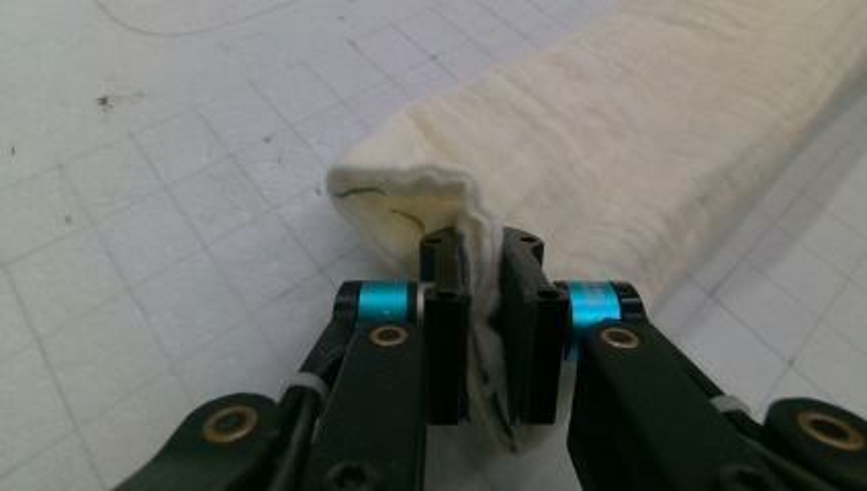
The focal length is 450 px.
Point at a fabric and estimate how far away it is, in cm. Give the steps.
Position in the image: (606, 146)
Edges: (508, 64), (705, 242)
Span in pixels = sqrt((705 - 508)^2 + (242 - 64)^2) = 266 px
Actual span ≈ 9.1 cm
Distance = focal length * actual span / span in pixels = 450 * 9.1 / 266 = 15.4 cm
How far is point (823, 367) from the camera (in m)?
0.12
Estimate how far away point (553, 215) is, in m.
0.12
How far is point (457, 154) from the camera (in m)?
0.12
